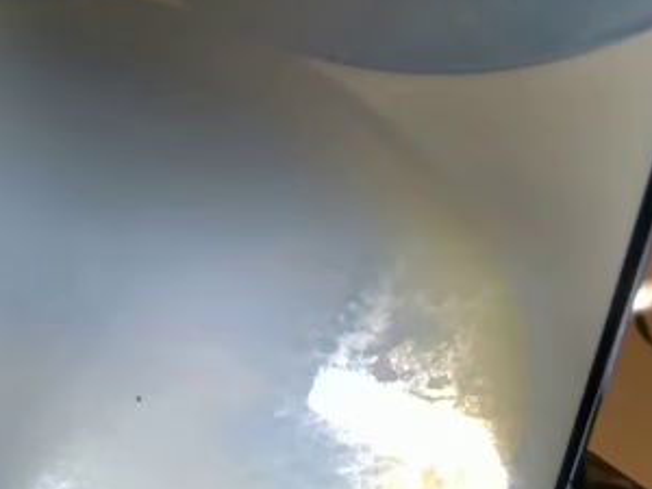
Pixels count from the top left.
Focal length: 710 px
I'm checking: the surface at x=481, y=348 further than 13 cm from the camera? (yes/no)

No

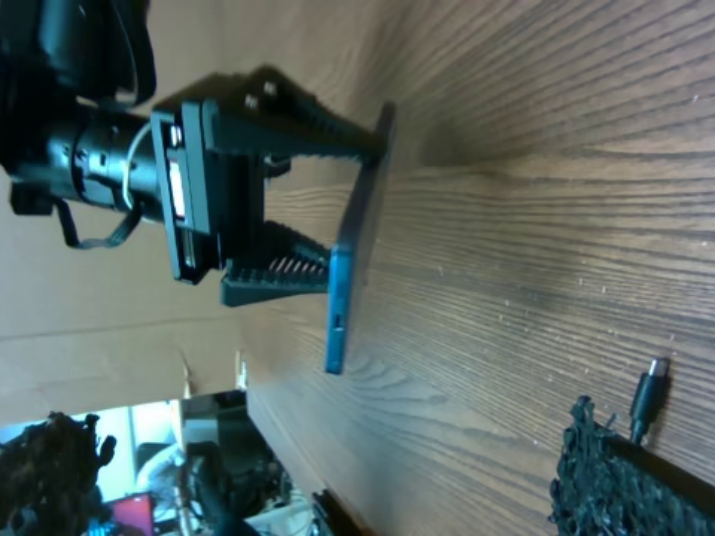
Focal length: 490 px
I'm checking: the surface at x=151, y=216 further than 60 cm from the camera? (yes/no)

No

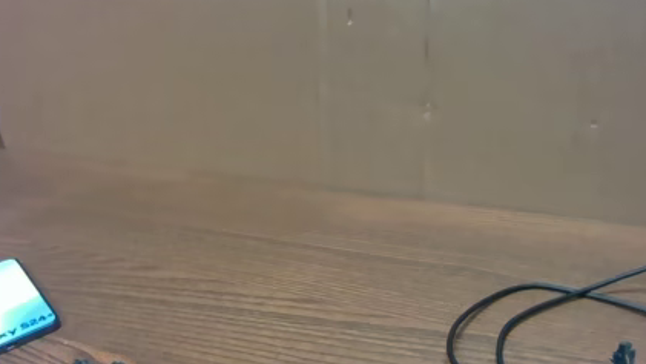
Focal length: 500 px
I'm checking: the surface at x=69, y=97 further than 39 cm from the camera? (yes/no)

Yes

